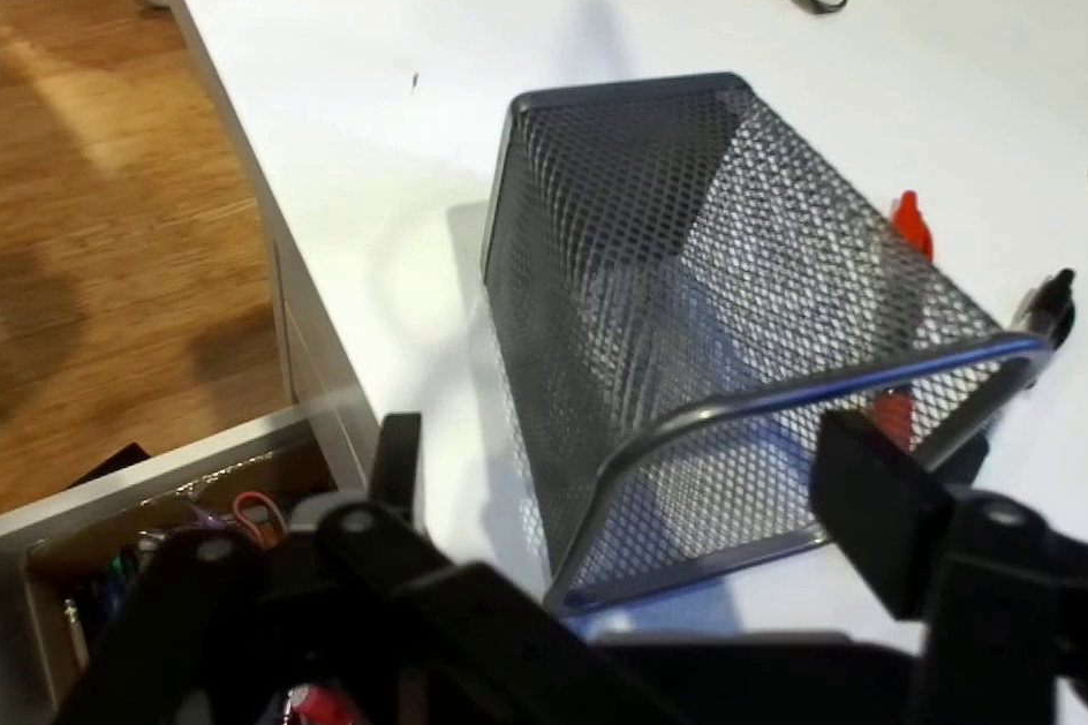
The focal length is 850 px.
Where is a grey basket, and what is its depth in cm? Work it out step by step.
Location: (720, 217)
Opposite edges: (720, 75), (811, 546)
Size in pixels = sqrt((811 - 720)^2 + (546 - 75)^2) = 480 px
Real size: about 13.5 cm
Depth = focal length * real size / size in pixels = 850 * 13.5 / 480 = 23.9 cm
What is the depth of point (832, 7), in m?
0.352
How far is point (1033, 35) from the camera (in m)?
0.364
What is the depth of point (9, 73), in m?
1.251
